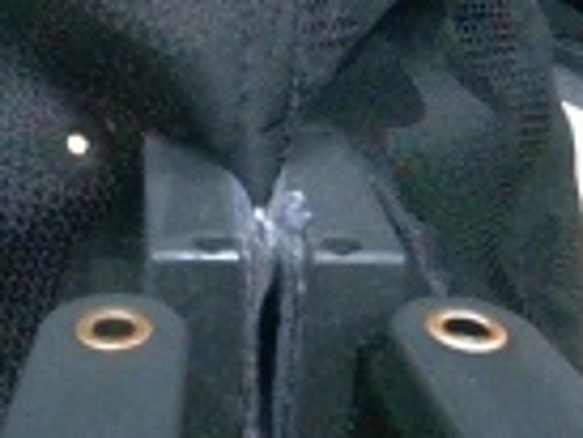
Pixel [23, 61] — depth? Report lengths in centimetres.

10.5 centimeters, roughly.

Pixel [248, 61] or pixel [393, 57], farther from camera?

Pixel [393, 57].

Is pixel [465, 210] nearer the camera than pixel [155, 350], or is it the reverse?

Pixel [155, 350] is closer.

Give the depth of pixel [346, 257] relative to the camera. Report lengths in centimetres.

It's about 8.3 centimeters away.

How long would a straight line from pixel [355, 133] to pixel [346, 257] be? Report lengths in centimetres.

Estimated: 3.5 centimeters.

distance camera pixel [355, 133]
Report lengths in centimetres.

11.5 centimeters, roughly.

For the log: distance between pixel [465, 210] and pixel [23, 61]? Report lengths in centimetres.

They're about 6.1 centimeters apart.

